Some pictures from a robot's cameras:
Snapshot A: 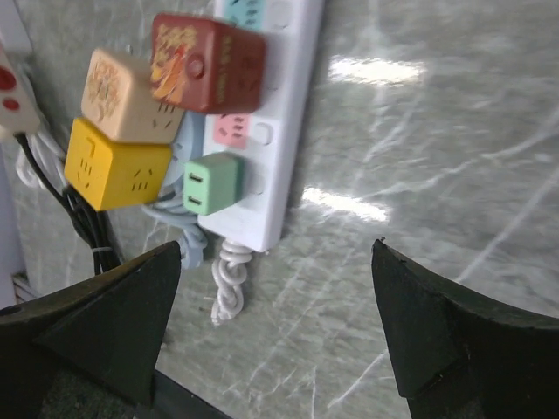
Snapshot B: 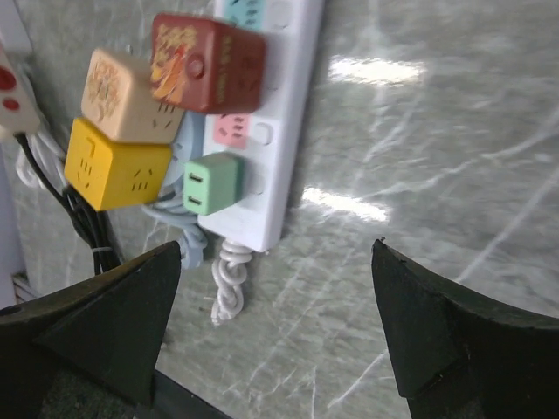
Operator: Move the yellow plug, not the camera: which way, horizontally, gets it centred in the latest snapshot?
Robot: Right
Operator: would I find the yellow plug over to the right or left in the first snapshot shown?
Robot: Left
